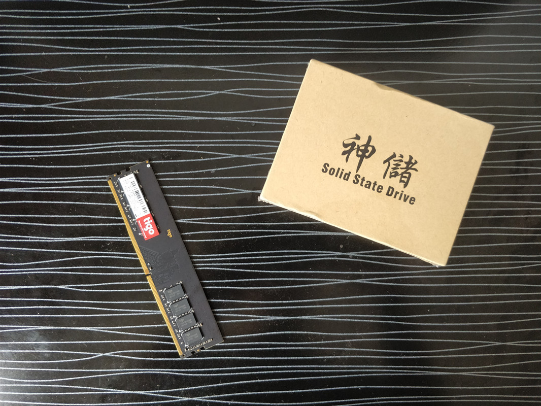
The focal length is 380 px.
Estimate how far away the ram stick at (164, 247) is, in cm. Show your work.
Opposite edges: (127, 168), (201, 349)
Physical span ≈ 13.3 cm
Span in pixels = sqrt((201 - 127)^2 + (349 - 168)^2) = 196 px
Distance = focal length * physical span / span in pixels = 380 * 13.3 / 196 = 25.8 cm
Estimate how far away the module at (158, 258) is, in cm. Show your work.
Opposite edges: (126, 168), (201, 350)
Physical span ≈ 13.4 cm
Span in pixels = sqrt((201 - 126)^2 + (350 - 168)^2) = 197 px
Distance = focal length * physical span / span in pixels = 380 * 13.4 / 197 = 25.8 cm
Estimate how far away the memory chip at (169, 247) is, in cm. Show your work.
Opposite edges: (127, 168), (202, 349)
Physical span ≈ 13.3 cm
Span in pixels = sqrt((202 - 127)^2 + (349 - 168)^2) = 196 px
Distance = focal length * physical span / span in pixels = 380 * 13.3 / 196 = 25.8 cm
